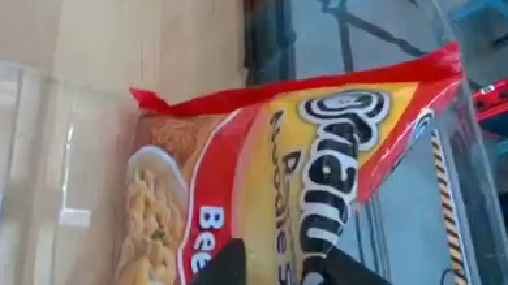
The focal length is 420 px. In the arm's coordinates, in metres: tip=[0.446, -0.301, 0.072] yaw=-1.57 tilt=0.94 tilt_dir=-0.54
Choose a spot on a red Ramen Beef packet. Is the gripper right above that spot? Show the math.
Red Ramen Beef packet: pixel (301, 204)
Spot straight below the gripper: (264, 264)
Error right in the image ≈ -0.005 m (measured in the arm's xy plane; from this camera angle, the point appears right of the landing spot)
Error up in the image ≈ 0.009 m
Image right, in the arm's axes = (cos(yaw), sin(yaw)) = (cos(-1.57), sin(-1.57)) = (0.001, -1.000)
Image up, in the arm's axes = (-sin(yaw), cos(yaw)) = (1.000, 0.001)
Move = error right × image right + error up × image up = -0.005 × (0.001, -1.000) + 0.009 × (1.000, 0.001) = (0.009, 0.005) m
New position = tip + move = (0.446, -0.301) + (0.009, 0.005) = (0.455, -0.296) m
Distance to move = √(0.009² + 0.005²) = 0.010 m
Lined up (within 0.02 m)? 0.010 < 0.02, so yes
